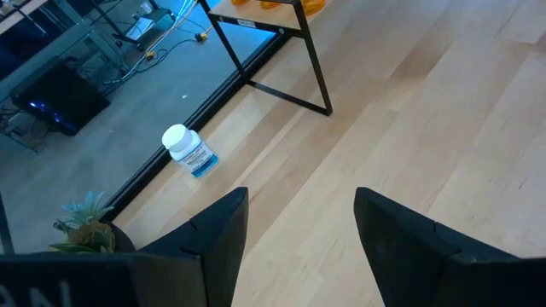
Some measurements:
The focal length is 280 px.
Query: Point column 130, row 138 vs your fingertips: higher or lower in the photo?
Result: higher
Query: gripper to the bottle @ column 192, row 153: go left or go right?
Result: left
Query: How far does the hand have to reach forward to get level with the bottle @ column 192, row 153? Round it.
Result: 29 centimetres
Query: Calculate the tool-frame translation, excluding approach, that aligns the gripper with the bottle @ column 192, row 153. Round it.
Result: 13 centimetres left, then 8 centimetres down
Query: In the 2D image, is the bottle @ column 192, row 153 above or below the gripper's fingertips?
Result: above
